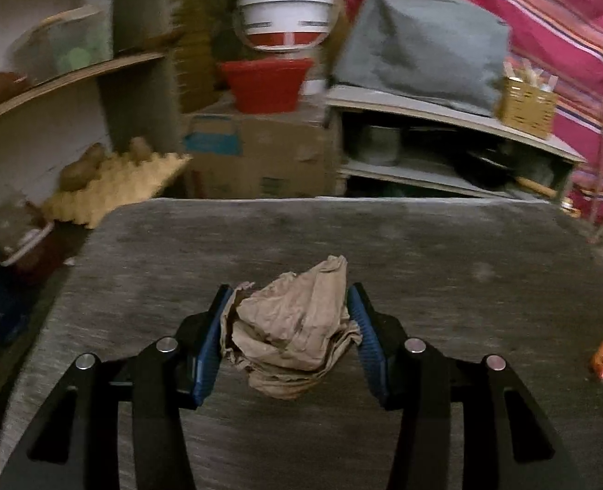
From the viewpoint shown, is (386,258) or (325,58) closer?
(386,258)

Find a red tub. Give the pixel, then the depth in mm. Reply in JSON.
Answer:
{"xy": [264, 84], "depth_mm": 575}

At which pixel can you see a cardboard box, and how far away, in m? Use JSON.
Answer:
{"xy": [262, 158], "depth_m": 0.612}

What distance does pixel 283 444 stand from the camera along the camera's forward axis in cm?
15.1

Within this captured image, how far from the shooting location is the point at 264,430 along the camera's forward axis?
0.158m

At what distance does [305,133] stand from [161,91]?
354mm

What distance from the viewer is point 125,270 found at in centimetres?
25.4

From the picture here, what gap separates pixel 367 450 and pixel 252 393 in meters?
0.088

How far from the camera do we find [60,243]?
414 millimetres

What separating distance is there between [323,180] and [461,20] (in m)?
0.576

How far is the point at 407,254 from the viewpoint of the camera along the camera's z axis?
28.0 cm

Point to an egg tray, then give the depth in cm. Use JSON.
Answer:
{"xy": [119, 186], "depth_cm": 51.9}

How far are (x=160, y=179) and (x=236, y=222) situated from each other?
1.141 ft

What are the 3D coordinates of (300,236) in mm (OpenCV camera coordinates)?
(-1, -9, 293)

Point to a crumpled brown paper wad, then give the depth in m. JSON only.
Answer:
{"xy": [290, 324], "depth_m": 0.089}

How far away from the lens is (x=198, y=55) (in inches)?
24.85

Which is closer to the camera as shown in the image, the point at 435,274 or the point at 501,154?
the point at 435,274

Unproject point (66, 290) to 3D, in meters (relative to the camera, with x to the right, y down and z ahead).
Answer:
(-0.251, 0.056, 0.228)

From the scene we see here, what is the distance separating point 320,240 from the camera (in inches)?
11.45

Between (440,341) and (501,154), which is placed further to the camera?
(501,154)

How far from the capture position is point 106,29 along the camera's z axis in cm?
34.6
